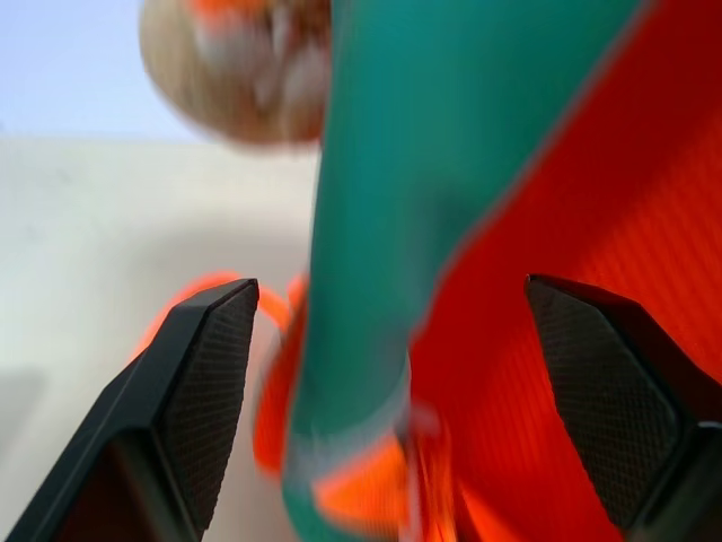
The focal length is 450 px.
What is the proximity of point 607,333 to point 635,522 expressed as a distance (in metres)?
0.028

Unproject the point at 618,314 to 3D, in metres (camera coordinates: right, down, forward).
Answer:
(0.044, 0.007, 0.073)

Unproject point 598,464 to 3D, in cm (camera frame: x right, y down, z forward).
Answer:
(4.2, 3.3, 7.5)

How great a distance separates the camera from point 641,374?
2.54 inches

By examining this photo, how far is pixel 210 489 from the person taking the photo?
73 millimetres

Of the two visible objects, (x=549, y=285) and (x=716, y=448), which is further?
(x=549, y=285)

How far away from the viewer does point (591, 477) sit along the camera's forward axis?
0.078m

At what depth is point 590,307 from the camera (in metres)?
0.076

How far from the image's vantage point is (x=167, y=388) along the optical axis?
6.1cm

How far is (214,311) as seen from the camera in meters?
0.077

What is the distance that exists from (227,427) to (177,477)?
0.020 metres

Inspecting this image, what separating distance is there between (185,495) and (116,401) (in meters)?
0.017

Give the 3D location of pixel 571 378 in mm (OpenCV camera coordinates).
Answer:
(42, 21, 85)

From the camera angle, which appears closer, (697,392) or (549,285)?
(697,392)

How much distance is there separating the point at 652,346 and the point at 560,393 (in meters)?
0.026

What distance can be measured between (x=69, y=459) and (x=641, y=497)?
0.080 m

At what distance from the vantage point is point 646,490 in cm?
6.4

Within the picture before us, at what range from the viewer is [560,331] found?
0.089 metres

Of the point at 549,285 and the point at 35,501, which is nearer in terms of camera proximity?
the point at 35,501

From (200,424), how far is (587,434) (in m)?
0.067

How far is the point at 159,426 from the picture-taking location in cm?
5.8
